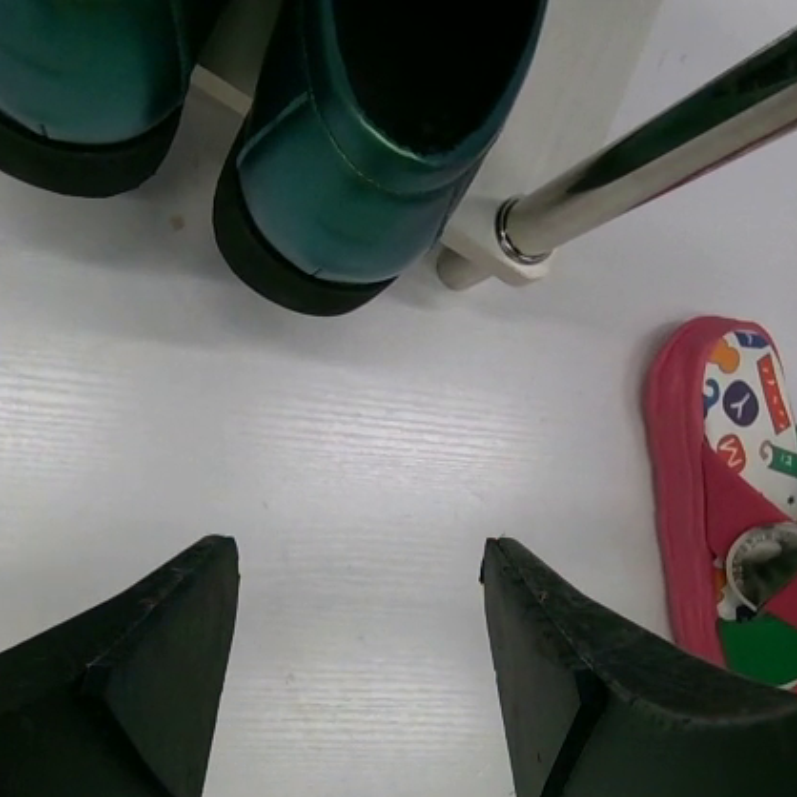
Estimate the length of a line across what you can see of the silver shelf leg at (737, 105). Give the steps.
True span ≈ 2.2 cm
Opposite edges: (723, 75), (757, 145)
Span in the image = √((757 − 723)² + (145 − 75)²) = 78 px
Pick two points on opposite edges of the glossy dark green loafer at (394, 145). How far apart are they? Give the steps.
True span ≈ 6.8 cm
Opposite edges: (256, 96), (473, 174)
Span in the image = √((473 − 256)² + (174 − 96)²) = 231 px
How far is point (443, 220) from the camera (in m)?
0.240
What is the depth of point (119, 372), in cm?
32.3
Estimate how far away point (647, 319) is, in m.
0.432
